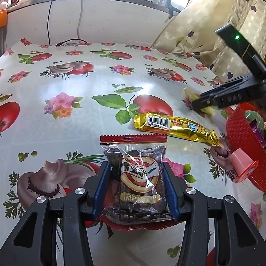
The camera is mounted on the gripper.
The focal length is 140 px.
> How wide must the gripper open to fit around the gold snack bar seen at [175, 127], in centimeters?
roughly 2.8 centimetres
> The red woven basket seen at [244, 146] — depth, in centimeters?
roughly 16.6 centimetres
> So how far away from us is the gold snack bar seen at [175, 127] in this picture, in centimeters?
roughly 16.5 centimetres
> Which one is closer up, the pink jelly cup seen at [242, 165] or the curtain seen at [212, 34]?
the pink jelly cup
